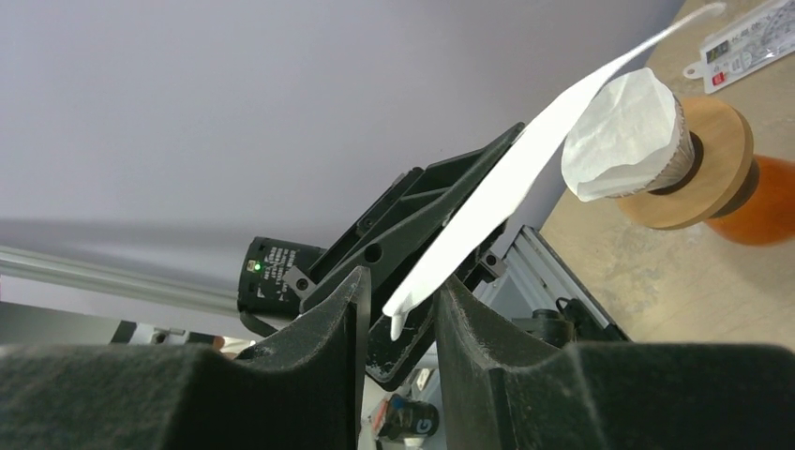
**Question:** How far away is the orange carafe at column 760, row 224 from the hand's fingertips (centimeters)?
**Answer:** 41.3 cm

